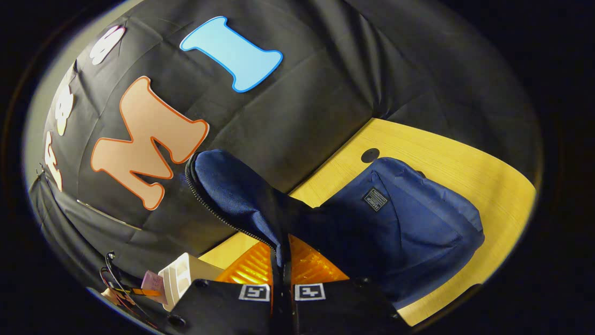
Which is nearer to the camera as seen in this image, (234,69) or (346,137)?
(234,69)

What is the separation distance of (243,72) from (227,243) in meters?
0.674

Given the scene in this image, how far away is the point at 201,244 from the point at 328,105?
73.3 cm

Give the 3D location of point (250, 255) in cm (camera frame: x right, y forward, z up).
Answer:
(-3.2, 10.4, -7.1)

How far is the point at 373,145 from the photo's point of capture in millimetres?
447

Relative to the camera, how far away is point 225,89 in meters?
0.359

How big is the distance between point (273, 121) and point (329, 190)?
0.253m

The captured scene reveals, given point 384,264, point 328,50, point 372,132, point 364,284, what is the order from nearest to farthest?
1. point 364,284
2. point 384,264
3. point 328,50
4. point 372,132

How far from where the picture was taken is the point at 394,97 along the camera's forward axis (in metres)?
0.500

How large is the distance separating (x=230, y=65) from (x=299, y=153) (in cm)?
33.9

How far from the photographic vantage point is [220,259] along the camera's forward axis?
520 mm

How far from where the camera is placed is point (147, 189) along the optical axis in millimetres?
365

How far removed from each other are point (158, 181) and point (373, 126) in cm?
69.2

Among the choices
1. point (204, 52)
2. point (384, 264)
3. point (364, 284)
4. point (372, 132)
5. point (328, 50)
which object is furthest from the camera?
point (372, 132)

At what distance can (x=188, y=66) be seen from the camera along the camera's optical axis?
11.91 inches

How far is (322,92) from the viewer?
17.24 inches

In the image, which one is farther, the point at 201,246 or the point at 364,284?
the point at 201,246

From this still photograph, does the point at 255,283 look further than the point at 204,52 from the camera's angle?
No

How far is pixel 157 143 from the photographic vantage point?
0.337 meters

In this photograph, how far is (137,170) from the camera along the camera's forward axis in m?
0.332

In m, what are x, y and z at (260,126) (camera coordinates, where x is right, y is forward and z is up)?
(-0.093, 0.426, 0.120)

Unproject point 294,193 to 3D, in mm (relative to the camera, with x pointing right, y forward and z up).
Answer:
(-9, 531, -93)

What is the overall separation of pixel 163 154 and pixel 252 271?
1.445 ft
